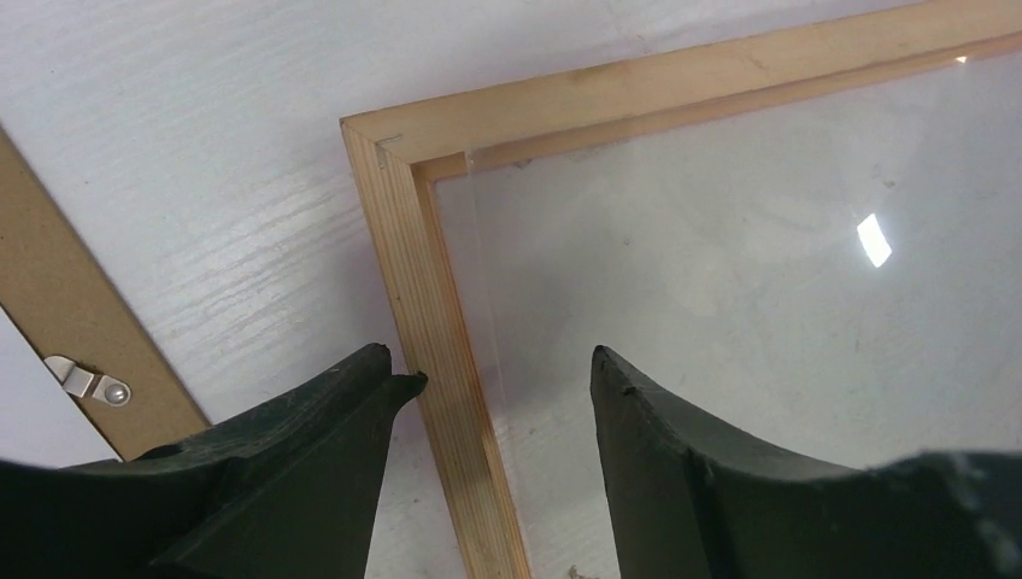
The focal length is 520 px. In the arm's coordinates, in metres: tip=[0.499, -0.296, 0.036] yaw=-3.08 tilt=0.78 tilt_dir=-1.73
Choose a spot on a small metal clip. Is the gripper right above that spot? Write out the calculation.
Small metal clip: pixel (80, 380)
Where the gripper would land: (481, 341)
Offset right in the picture ≈ -0.114 m
Offset up in the picture ≈ -0.006 m
Picture right, in the arm's axes = (cos(yaw), sin(yaw)) = (cos(-3.08), sin(-3.08)) = (-0.998, -0.062)
Picture up, in the arm's axes = (-sin(yaw), cos(yaw)) = (0.062, -0.998)
Move = offset right * picture right + offset up * picture up = -0.114 * (-0.998, -0.062) + (-0.006) * (0.062, -0.998) = (0.113, 0.013) m
Goal = tip + move = (0.499, -0.296) + (0.113, 0.013) = (0.612, -0.283) m
Distance to move = sqrt(0.113^2 + 0.013^2) = 0.114 m
Lined up (within 0.02 m)? 0.114 >= 0.02, so no
